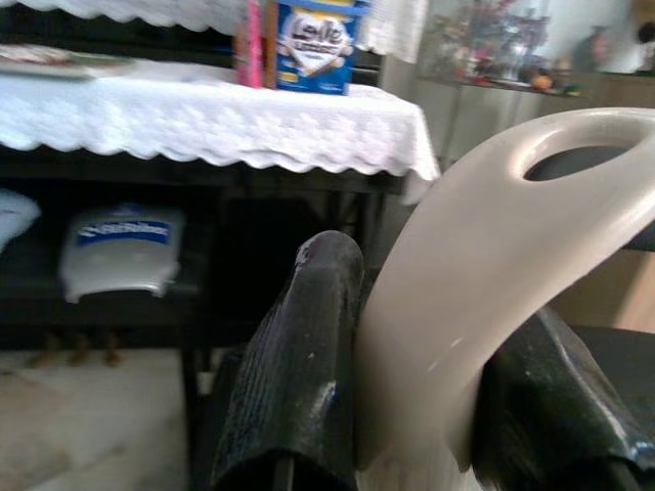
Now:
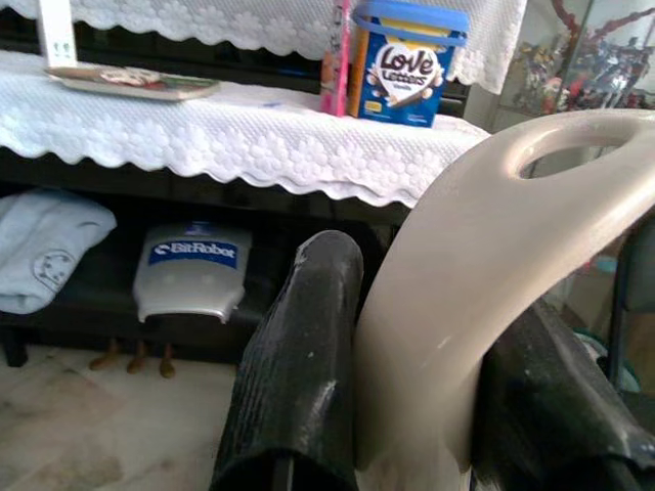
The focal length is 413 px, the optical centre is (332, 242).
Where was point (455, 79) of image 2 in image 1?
[370, 49]
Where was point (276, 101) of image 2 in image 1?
[192, 76]
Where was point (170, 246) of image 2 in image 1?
[98, 228]
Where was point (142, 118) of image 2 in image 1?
[52, 97]
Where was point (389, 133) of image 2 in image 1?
[305, 102]
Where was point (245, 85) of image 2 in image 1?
[158, 61]
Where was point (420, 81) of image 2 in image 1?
[331, 50]
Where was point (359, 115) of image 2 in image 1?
[276, 86]
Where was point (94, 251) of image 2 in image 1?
[19, 241]
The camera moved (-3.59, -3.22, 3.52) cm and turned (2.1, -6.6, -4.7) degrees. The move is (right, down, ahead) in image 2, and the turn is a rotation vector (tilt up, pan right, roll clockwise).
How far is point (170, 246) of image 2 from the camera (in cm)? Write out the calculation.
In image 1: (98, 228)
Lens distortion: small
Corrected for the turn = (98, 228) rotated by (-2.1, 6.6, 4.7) degrees = (159, 227)
Shift in y = 227 - 246 = -19 px
Pixels from centre = 227 - 242 = -15 px
Depth = (focal length * move down - pixels from centre * move ahead) / shift = (413 * (-3.22) - (-15) * 3.52) / (-19) = (-1329.86 - (-52.8)) / (-19) = -1277.06 / (-19) = 67.2 cm
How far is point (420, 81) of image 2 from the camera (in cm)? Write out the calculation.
In image 1: (331, 50)
Lens distortion: small
Corrected for the turn = (331, 50) rotated by (-2.1, 6.6, 4.7) degrees = (393, 69)
Shift in x = 393 - 420 = -27 px
Pixels from centre = 393 - 332 = 61 px
Depth = (focal length * move right - pixels from centre * move ahead) / shift = (413 * (-3.59) - 61 * 3.52) / (-27) = (-1482.67 - 214.72) / (-27) = -1697.39 / (-27) = 62.9 cm
